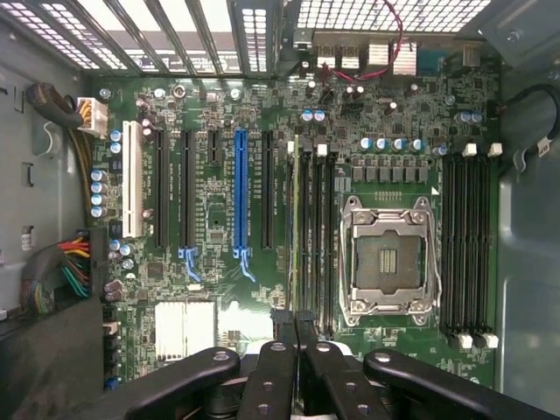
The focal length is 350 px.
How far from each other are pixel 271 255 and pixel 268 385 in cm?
18.8

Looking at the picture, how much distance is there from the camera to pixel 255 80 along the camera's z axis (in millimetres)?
270

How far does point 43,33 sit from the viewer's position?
0.20m

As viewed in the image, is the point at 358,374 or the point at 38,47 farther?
the point at 38,47

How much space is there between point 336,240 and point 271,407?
20.4 centimetres

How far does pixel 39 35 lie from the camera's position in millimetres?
202

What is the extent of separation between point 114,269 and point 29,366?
0.10m

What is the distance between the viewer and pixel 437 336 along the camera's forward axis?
279mm

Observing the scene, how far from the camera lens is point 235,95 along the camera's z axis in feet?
0.88

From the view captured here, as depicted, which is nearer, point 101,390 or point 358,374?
point 358,374

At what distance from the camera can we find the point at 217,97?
0.27 metres

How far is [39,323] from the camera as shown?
0.18 metres

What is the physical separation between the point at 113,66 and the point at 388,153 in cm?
21.7

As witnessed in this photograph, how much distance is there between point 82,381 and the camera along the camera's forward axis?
0.722 feet

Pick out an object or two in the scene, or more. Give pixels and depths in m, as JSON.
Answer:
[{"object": "ram", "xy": [296, 228], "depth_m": 0.262}, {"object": "processor socket", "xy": [386, 263], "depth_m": 0.273}]

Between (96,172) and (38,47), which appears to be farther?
(96,172)

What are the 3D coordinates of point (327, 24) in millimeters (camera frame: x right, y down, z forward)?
(32, -125, 227)

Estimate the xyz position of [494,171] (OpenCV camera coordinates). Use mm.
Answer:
(175, -35, 277)
